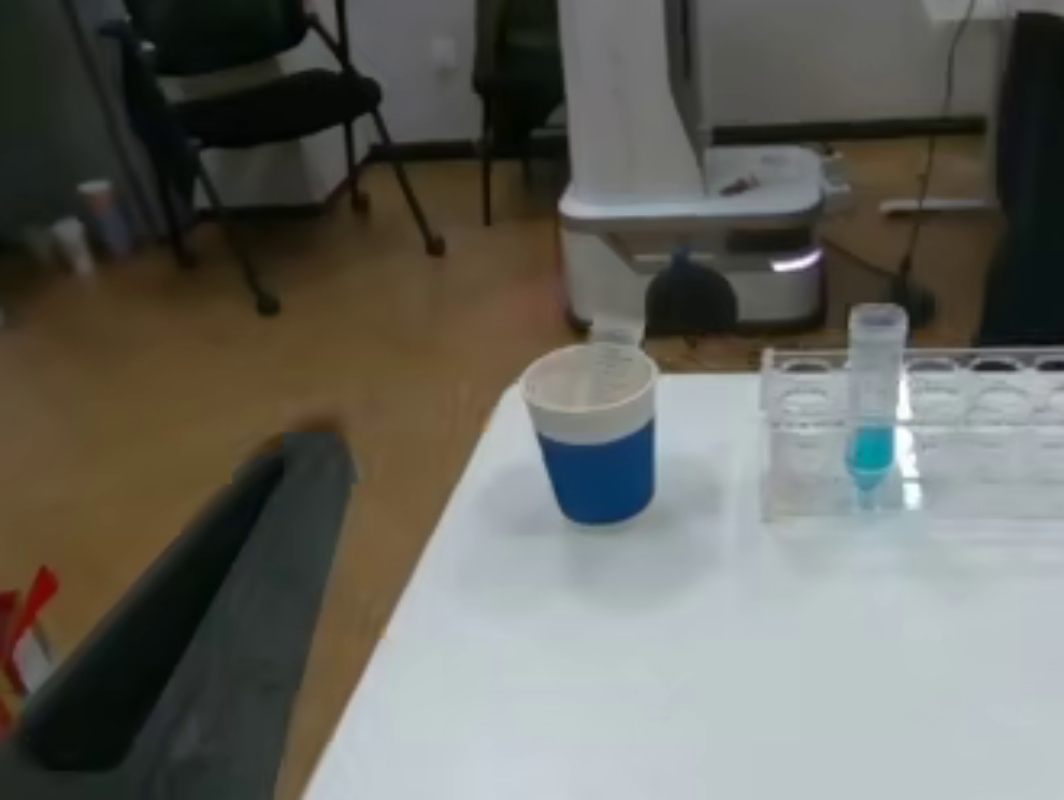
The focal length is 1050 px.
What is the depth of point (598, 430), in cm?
56.5
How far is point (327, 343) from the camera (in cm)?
246.3
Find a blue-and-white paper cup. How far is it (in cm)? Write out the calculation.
Pixel: (585, 382)
Edge pixels: (590, 346), (590, 524)
Size in the image = 524 - 346 = 178 px
Real size ~ 10.4 cm
Distance from the camera = focal length * real size / size in the image = 1050 * 10.4 / 178 = 61.3 cm
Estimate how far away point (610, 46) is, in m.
2.05
